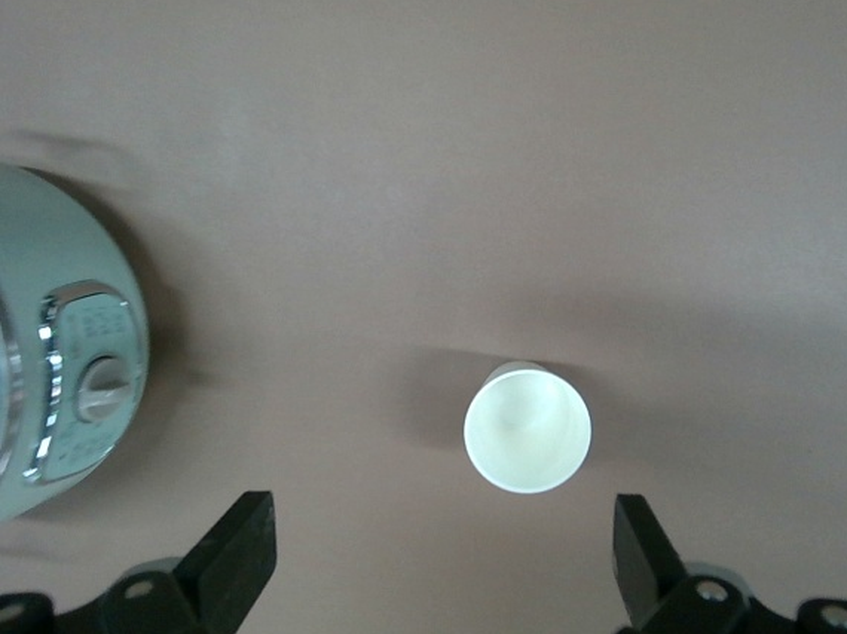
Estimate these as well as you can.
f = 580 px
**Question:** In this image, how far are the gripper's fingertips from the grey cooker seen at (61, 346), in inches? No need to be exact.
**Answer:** 11in

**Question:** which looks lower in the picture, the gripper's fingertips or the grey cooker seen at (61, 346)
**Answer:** the gripper's fingertips

